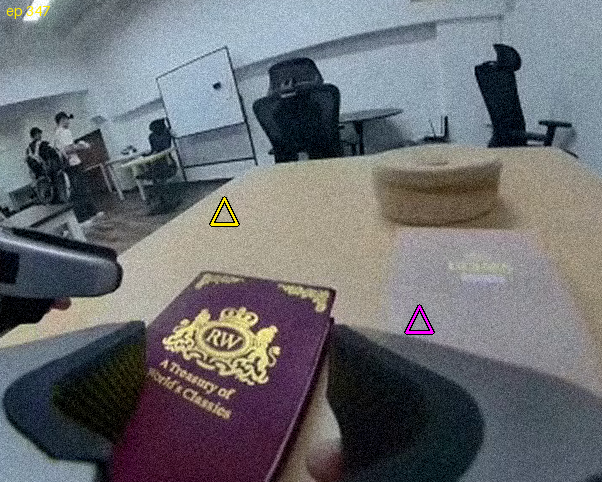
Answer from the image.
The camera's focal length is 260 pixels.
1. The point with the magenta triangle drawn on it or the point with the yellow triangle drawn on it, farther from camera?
The point with the yellow triangle drawn on it
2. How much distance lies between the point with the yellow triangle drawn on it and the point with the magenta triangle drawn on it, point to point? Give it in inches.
Approx. 18.1 inches
